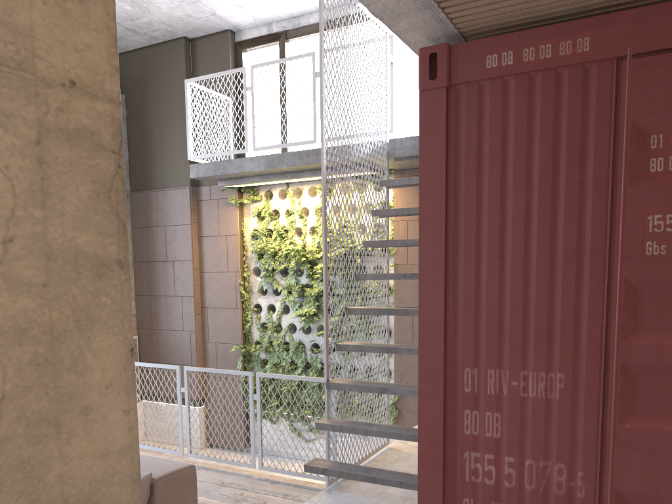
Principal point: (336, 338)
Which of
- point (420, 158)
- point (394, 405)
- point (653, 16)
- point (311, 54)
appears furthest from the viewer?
point (394, 405)

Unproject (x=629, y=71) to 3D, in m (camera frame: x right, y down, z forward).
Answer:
(1.38, -1.26, 2.70)

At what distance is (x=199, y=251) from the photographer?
820cm

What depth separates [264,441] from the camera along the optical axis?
8.18 m

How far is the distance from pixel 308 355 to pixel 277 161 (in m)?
2.55

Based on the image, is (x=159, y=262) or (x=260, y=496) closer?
(x=260, y=496)

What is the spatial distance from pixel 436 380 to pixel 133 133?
6880 mm

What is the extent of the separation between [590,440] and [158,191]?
7.00m

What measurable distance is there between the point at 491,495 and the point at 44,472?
286cm

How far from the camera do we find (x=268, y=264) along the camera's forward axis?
779cm

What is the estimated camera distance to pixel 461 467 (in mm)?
3490

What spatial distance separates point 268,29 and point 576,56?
18.3 feet

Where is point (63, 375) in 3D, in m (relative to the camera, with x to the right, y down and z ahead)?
(-0.51, 0.07, 1.09)

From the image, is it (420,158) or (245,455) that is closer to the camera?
(420,158)

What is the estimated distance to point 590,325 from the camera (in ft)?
10.1

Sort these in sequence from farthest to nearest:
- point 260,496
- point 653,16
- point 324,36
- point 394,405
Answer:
point 394,405
point 260,496
point 324,36
point 653,16

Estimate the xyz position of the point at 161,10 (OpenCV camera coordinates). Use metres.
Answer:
(-2.14, -4.00, 7.03)

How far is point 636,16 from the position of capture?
9.19ft

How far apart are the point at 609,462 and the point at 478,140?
1.87 metres

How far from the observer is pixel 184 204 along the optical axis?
808 centimetres

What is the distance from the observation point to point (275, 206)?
7673 millimetres

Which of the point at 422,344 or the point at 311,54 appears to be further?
the point at 311,54

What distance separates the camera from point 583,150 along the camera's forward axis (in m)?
3.00
